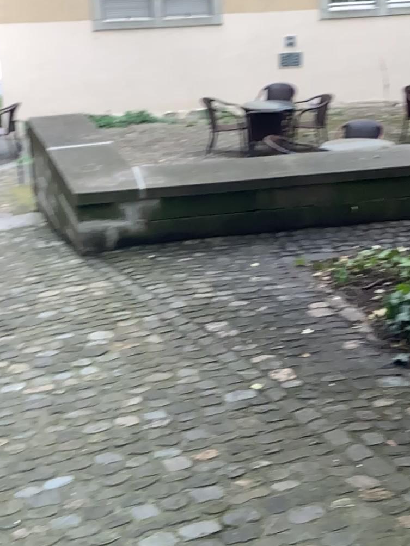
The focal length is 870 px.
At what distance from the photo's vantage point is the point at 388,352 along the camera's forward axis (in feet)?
12.1

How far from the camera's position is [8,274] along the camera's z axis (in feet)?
16.4

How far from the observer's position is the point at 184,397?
3.38 m

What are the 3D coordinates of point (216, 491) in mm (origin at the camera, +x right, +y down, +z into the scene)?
(36, 657, 2750)

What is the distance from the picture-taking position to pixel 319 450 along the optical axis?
297cm

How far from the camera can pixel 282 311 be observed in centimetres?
419

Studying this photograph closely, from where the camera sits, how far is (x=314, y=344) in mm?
3811

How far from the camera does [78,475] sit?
2874 millimetres

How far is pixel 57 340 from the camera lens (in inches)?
157

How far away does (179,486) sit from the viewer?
2.78m
